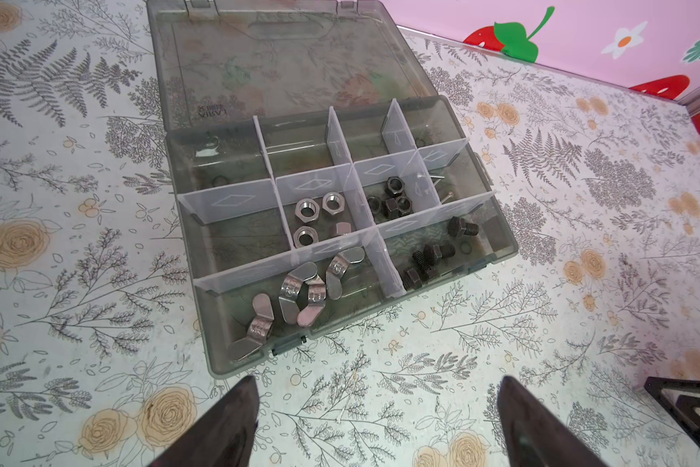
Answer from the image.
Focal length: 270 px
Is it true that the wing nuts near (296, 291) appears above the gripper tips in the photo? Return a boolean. true
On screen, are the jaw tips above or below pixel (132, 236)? below
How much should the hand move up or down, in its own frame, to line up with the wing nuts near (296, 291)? down: 6.8 cm
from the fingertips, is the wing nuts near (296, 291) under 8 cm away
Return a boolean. false
